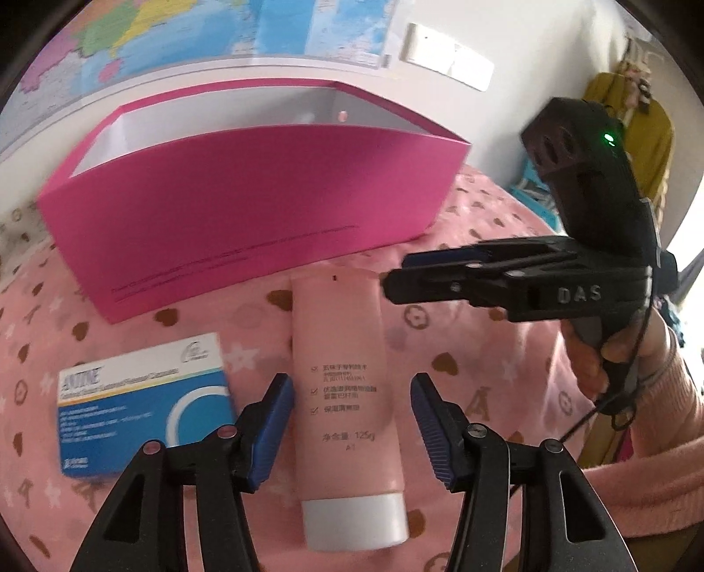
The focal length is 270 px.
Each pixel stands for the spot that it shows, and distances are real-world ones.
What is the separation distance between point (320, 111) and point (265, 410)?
38.0cm

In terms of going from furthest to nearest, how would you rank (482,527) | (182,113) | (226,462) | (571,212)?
(182,113), (571,212), (226,462), (482,527)

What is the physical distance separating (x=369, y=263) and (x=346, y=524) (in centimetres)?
17.8

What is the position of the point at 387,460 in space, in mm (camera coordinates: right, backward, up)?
(14, -98, -62)

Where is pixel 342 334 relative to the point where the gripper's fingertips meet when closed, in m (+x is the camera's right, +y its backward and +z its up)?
(-0.005, -0.007, 0.022)

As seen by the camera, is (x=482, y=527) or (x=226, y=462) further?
(x=226, y=462)

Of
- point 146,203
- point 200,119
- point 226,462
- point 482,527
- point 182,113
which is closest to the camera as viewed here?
point 482,527

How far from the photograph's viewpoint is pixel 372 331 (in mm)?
144

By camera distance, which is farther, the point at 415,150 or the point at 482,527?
the point at 415,150

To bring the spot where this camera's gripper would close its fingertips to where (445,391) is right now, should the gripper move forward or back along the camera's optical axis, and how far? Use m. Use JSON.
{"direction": "forward", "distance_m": 0.022}

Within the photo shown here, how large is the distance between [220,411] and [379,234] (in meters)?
0.174

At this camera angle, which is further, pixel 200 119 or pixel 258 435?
pixel 200 119

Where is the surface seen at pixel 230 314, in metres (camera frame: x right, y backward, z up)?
(-0.078, -0.159, -0.003)

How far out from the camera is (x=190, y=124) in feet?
0.744

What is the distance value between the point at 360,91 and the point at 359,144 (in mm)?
208

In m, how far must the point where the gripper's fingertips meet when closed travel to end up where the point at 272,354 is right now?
0.050

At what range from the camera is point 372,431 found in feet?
0.341

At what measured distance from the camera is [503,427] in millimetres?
140

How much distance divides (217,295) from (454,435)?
16.0 centimetres

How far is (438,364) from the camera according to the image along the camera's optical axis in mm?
165

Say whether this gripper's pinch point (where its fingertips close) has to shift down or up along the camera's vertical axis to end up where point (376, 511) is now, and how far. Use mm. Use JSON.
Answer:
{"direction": "down", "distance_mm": 42}

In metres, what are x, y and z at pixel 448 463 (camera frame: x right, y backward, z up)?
(0.028, -0.068, -0.045)

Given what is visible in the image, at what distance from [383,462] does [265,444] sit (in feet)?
0.161

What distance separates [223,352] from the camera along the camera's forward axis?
0.142 meters

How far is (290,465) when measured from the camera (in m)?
0.112

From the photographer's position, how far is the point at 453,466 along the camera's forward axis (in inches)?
2.57

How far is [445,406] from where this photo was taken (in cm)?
9.1
